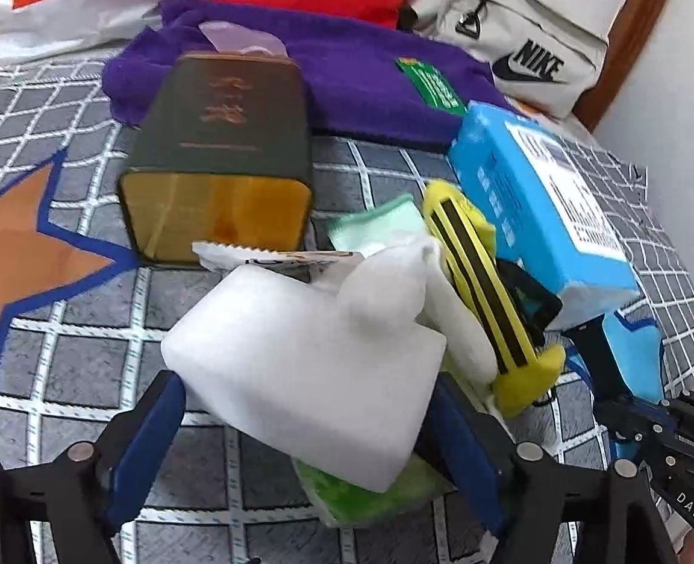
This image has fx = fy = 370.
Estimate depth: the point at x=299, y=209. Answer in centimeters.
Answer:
14.8 centimeters
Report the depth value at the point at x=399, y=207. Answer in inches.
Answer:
8.5 inches
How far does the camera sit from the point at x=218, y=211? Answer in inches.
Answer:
5.6 inches
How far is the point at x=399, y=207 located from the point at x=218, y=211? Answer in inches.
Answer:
4.4 inches
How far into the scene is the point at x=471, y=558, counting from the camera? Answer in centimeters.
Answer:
12.8 centimeters
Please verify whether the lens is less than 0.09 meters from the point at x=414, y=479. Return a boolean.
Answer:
false
